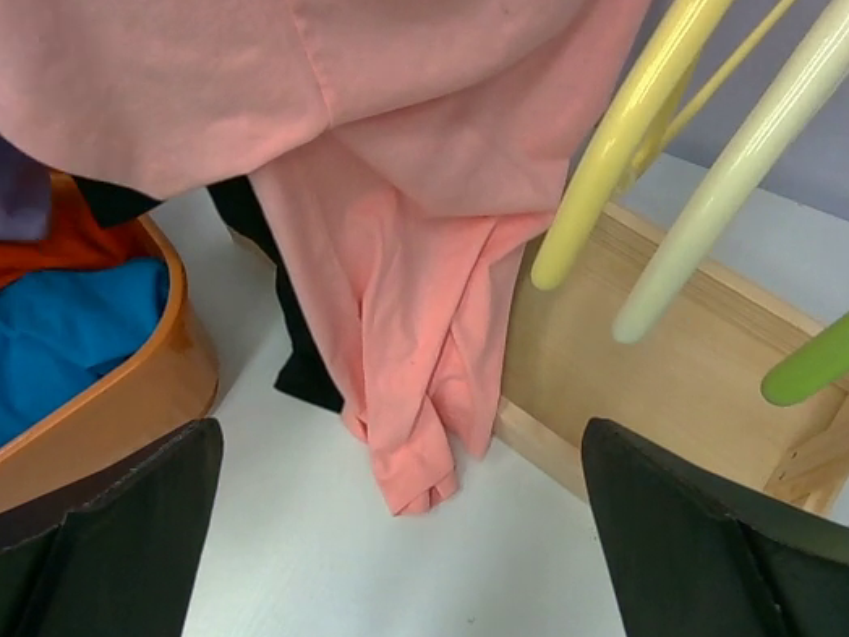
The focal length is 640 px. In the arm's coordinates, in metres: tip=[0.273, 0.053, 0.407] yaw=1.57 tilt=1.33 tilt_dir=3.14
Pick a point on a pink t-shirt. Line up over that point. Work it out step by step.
Pink t-shirt: pixel (371, 101)
Where the gripper would land: (420, 594)
Offset right in the image ≈ -0.020 m
Offset up in the image ≈ 0.239 m
Image right, in the arm's axes = (cos(yaw), sin(yaw)) = (cos(1.57), sin(1.57)) = (0.001, 1.000)
Image up, in the arm's axes = (-sin(yaw), cos(yaw)) = (-1.000, 0.001)
Move = offset right * image right + offset up * image up = -0.020 * (0.001, 1.000) + 0.239 * (-1.000, 0.001) = (-0.239, -0.020) m
Goal = tip + move = (0.273, 0.053) + (-0.239, -0.020) = (0.034, 0.033) m
Distance to move = sqrt((-0.239)^2 + (-0.020)^2) = 0.240 m
Lined up before the move (within 0.02 m)? 0.240 >= 0.02, so no
